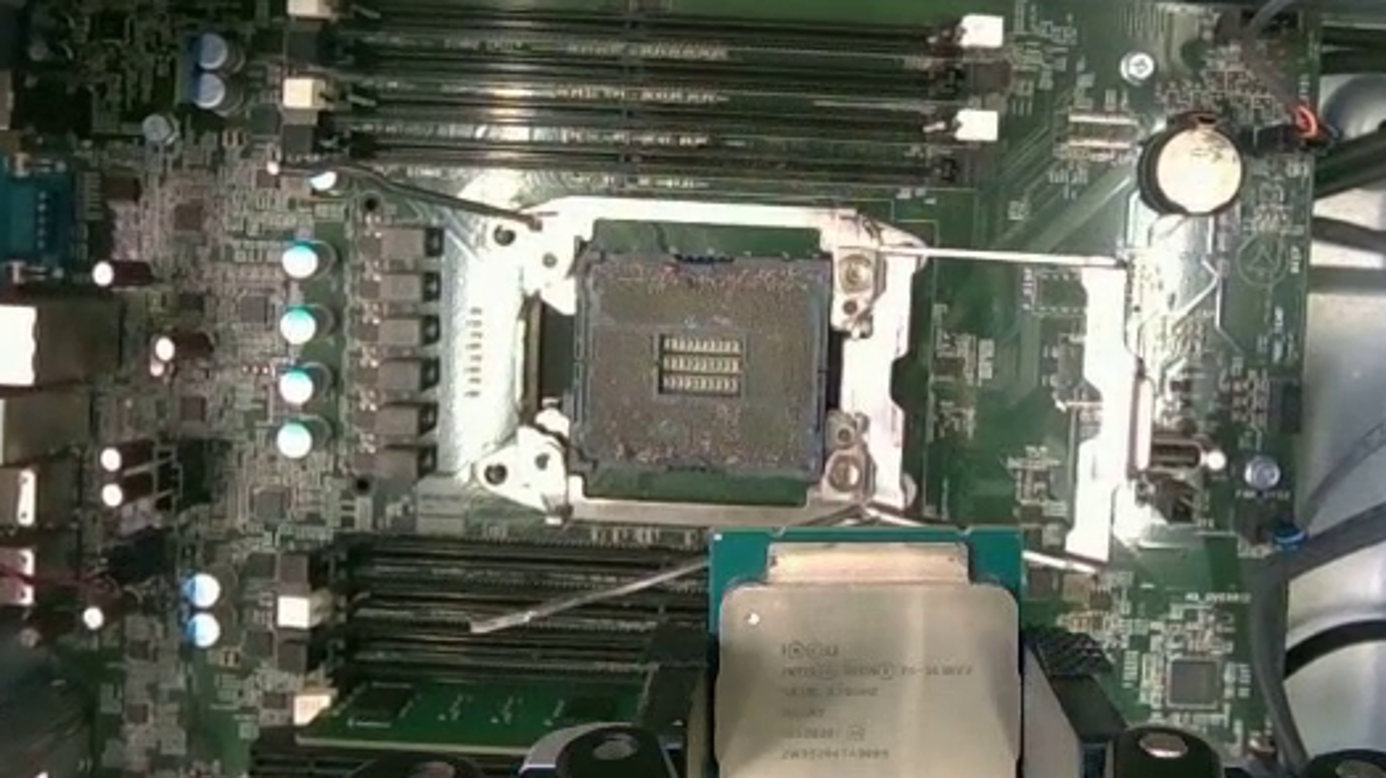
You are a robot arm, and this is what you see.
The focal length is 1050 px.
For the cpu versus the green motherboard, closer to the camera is the cpu.
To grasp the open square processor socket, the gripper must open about 8 centimetres.
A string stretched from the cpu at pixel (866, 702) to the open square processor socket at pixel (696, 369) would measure 11 centimetres.
